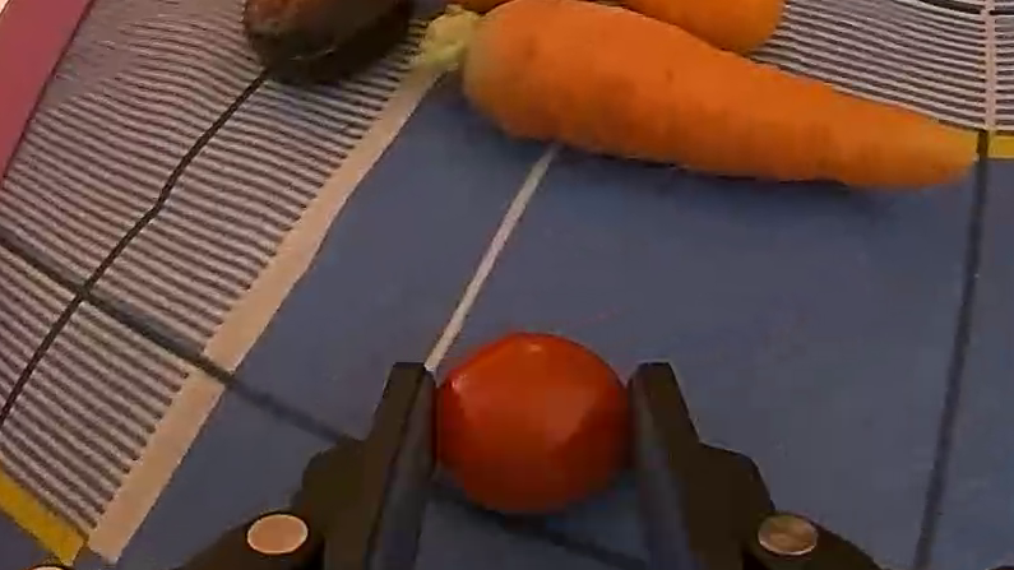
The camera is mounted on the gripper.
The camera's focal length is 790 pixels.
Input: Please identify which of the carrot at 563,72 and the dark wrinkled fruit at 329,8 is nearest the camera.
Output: the carrot
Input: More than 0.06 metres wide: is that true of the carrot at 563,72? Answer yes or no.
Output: no
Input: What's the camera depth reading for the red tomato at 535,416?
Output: about 0.112 metres
